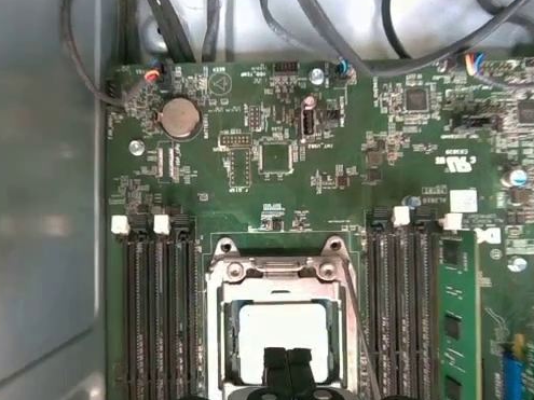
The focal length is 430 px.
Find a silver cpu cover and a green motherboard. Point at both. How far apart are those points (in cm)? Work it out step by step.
Silver cpu cover: pixel (289, 301), depth ≈ 21.2 cm
Green motherboard: pixel (450, 179), depth ≈ 21.9 cm
Difference across the image ≈ 10.3 cm
Depth difference = 21.9 - 21.2 = 0.7 cm
Total distance = √(difference across the image² + depth difference²) = √(10.3² + 0.7²) = 10.3 cm
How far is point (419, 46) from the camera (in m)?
0.236
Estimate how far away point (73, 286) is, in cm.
19.1
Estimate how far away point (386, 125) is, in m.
0.221
